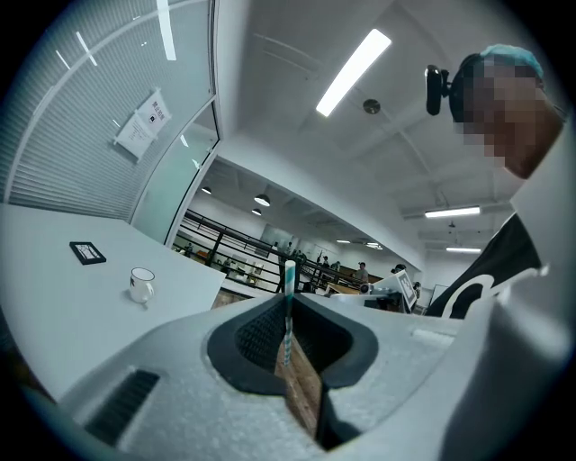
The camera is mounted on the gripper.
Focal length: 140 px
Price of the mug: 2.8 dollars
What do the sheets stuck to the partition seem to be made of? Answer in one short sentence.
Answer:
They seem to be made of paper.
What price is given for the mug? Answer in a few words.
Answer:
2.8 dollars
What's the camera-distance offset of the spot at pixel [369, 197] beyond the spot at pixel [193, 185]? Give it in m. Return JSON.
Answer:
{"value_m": 1.38}
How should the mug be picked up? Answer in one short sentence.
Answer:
Grip it gently by its handle or sides and keep it upright in case there is liquid inside.
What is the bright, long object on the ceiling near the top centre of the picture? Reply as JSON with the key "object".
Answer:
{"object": "ceiling light"}
